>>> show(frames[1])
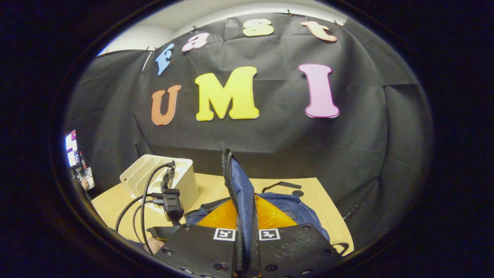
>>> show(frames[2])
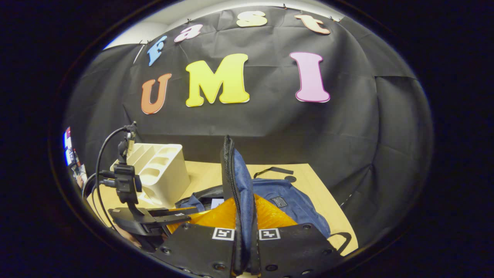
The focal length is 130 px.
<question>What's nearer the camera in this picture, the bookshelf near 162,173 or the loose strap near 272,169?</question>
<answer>The bookshelf.</answer>
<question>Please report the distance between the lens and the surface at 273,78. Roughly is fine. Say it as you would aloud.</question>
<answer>Four hundred seventy-five millimetres.</answer>
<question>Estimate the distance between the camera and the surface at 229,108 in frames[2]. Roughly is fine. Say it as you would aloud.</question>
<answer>Five hundred sixty-six millimetres.</answer>
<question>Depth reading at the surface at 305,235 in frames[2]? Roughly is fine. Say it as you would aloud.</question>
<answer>Fifty-four millimetres.</answer>
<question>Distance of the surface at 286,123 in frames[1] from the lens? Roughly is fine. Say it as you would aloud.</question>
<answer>Five hundred twenty-three millimetres.</answer>
